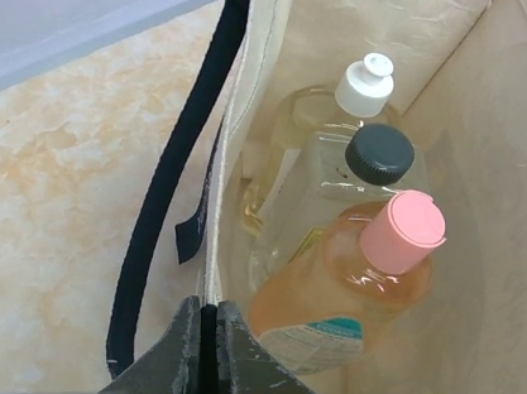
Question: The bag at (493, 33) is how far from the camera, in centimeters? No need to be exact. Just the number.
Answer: 28

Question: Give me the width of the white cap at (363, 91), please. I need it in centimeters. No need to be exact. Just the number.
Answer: 3

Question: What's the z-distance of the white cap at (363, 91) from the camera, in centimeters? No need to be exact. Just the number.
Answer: 29

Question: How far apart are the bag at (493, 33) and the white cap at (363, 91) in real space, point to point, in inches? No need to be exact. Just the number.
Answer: 3

